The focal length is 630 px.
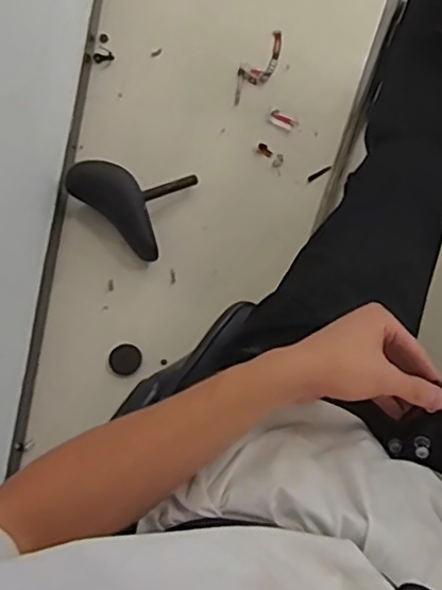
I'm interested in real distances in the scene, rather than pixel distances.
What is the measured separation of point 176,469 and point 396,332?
20.1 centimetres

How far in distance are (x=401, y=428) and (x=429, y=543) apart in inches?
4.00

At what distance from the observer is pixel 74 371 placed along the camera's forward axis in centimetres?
113.7

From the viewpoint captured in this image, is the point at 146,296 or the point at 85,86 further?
the point at 85,86

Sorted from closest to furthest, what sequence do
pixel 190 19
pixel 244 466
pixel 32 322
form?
1. pixel 244 466
2. pixel 32 322
3. pixel 190 19

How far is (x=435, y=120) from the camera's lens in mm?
796

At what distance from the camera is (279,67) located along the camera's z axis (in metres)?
1.407

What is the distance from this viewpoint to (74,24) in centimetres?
133.5

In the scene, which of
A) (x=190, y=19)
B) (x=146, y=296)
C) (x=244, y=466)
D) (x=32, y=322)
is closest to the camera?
(x=244, y=466)

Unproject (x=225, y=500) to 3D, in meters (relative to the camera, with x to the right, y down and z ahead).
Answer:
(0.004, 0.147, 0.456)

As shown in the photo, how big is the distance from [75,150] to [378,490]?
101.1 centimetres

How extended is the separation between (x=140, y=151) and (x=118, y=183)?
0.126m

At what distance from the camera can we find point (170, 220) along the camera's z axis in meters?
1.242

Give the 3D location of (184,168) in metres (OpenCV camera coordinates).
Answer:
(-0.072, -0.255, 1.275)

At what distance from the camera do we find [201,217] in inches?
49.18

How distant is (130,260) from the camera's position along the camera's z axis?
1211mm

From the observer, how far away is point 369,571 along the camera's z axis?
0.387m

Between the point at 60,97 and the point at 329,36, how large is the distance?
2.077ft

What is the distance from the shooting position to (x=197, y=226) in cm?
124.2

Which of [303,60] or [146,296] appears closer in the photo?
[146,296]

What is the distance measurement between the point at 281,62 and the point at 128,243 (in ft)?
1.892

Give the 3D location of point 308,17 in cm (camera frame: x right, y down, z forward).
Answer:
(20.7, -65.4, 145.9)

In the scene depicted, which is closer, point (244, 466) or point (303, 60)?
point (244, 466)
